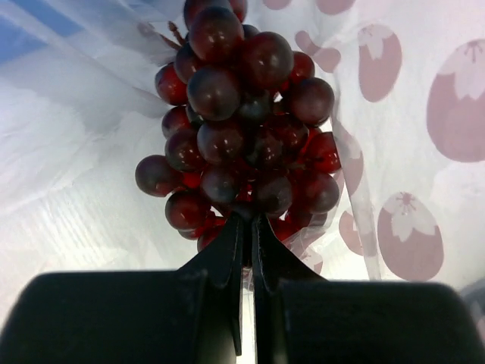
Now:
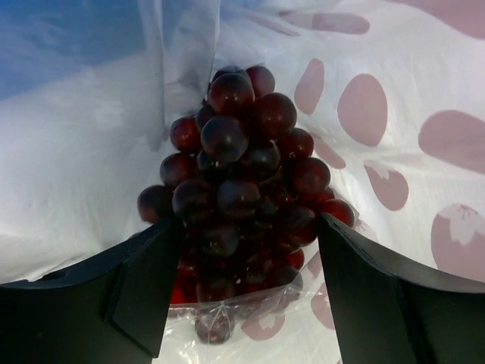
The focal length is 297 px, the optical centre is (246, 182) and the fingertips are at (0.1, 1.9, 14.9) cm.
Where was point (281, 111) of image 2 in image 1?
[275, 56]
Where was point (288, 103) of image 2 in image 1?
[283, 45]
